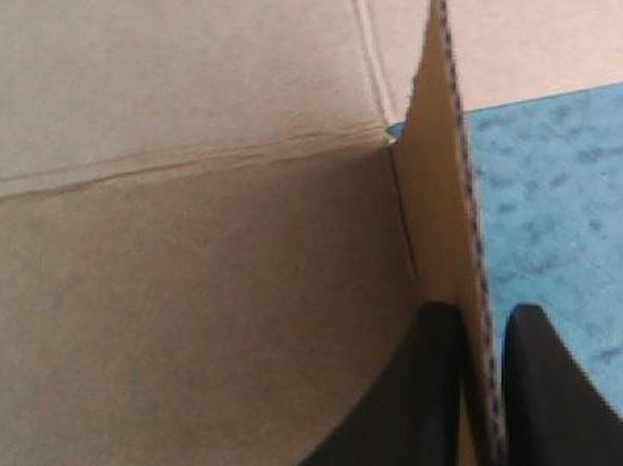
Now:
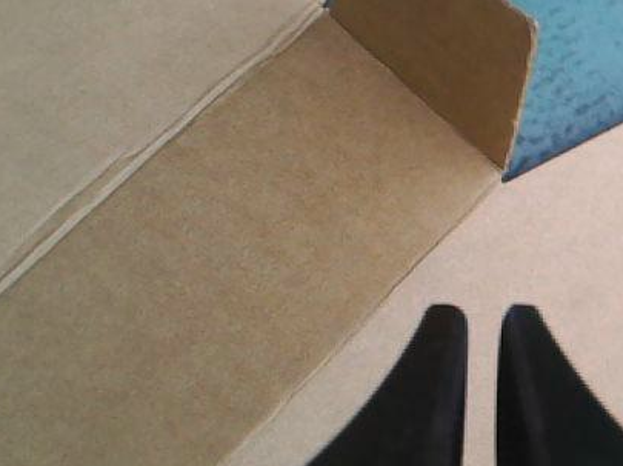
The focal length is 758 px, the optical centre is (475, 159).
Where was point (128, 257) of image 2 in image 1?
out of view
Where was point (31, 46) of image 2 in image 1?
out of view
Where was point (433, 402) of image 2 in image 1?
on the gripper
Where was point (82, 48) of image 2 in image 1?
out of view
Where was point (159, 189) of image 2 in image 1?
out of view
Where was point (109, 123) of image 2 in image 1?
out of view
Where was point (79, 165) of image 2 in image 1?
out of view
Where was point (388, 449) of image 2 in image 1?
on the gripper
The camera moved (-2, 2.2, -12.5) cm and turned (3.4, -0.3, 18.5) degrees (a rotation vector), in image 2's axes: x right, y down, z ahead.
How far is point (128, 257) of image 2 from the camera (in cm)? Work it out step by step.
Same point in image 1: out of view, so can't triangulate
Depth ≈ 27.3 cm
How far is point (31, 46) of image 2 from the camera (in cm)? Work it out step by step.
Same point in image 1: out of view, so can't triangulate
Depth ≈ 27.5 cm
